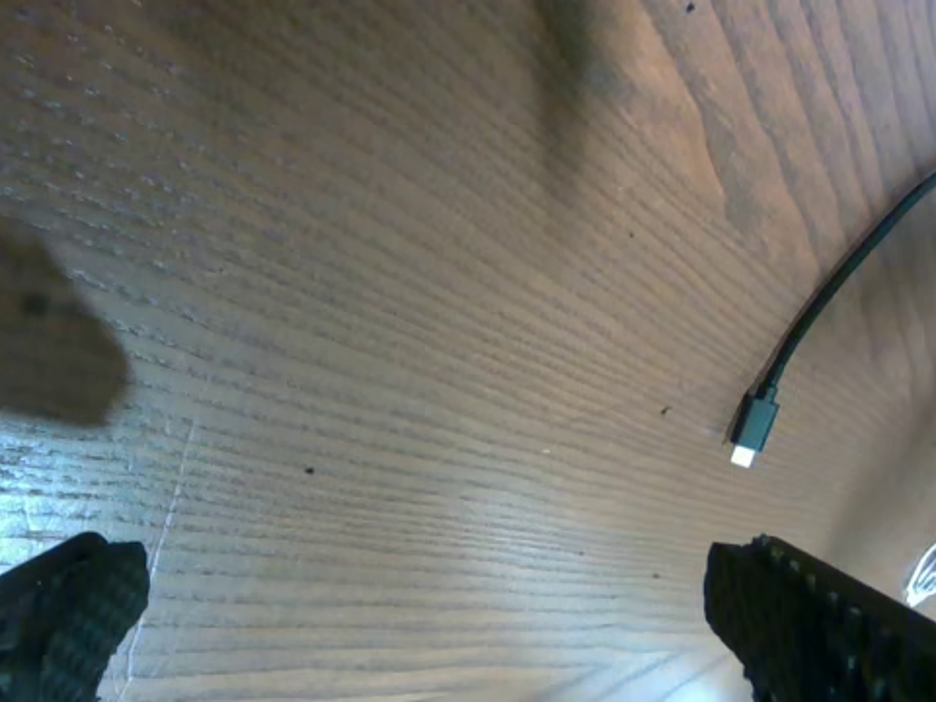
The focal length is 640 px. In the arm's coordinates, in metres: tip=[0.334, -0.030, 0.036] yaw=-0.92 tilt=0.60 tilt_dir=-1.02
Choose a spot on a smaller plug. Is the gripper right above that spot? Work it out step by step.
Smaller plug: pixel (757, 416)
Going straight down, the gripper lands at: (292, 418)
Gap right in the picture ≈ 0.187 m
Gap up in the picture ≈ -0.067 m
Picture right, in the arm's axes = (cos(yaw), sin(yaw)) = (cos(-0.92), sin(-0.92)) = (0.606, -0.796)
Picture up, in the arm's axes = (-sin(yaw), cos(yaw)) = (0.796, 0.606)
Move = gap right × picture right + gap up × picture up = 0.187 × (0.606, -0.796) + (-0.067) × (0.796, 0.606) = (0.060, -0.189) m
Goal = tip + move = (0.334, -0.030) + (0.060, -0.189) = (0.394, -0.219) m
Length of the move = √(0.060² + (-0.189)²) = 0.198 m
Lined up (within 0.02 m)? 0.198 ≥ 0.02, so no
